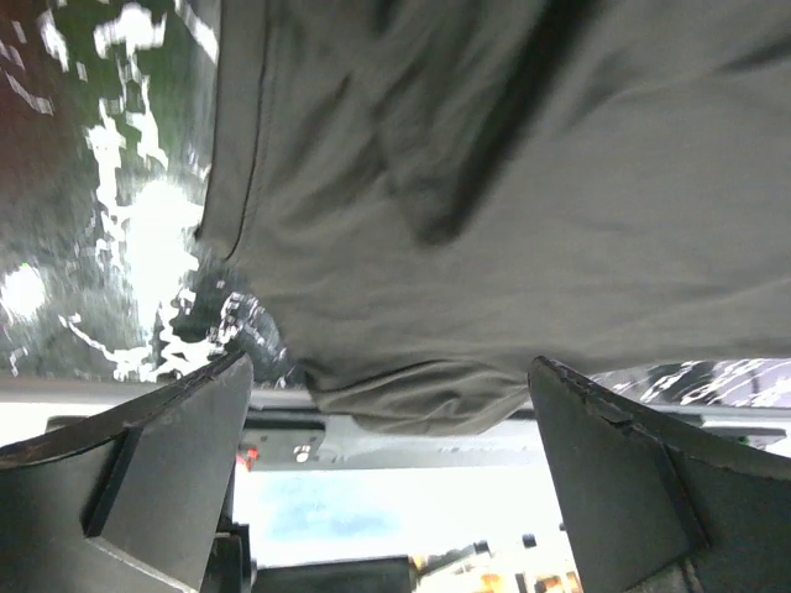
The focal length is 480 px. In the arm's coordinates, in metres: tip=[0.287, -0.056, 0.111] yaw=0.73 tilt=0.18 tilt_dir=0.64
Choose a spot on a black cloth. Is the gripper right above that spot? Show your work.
Black cloth: at (498, 184)
Spot straight below the gripper: (354, 172)
Gap right in the image ~ 0.068 m
Gap up in the image ~ -0.014 m
Image right, in the arm's axes = (cos(yaw), sin(yaw)) = (cos(0.73), sin(0.73)) = (0.745, 0.667)
Image up, in the arm's axes = (-sin(yaw), cos(yaw)) = (-0.667, 0.745)
Move = gap right * image right + gap up * image up = 0.068 * (0.745, 0.667) + (-0.014) * (-0.667, 0.745) = (0.060, 0.035) m
Target = tip + move = (0.287, -0.056) + (0.060, 0.035) = (0.347, -0.021) m
Distance to move = sqrt(0.060**2 + 0.035**2) = 0.069 m
Lined up (within 0.02 m)? 0.069 >= 0.02, so no
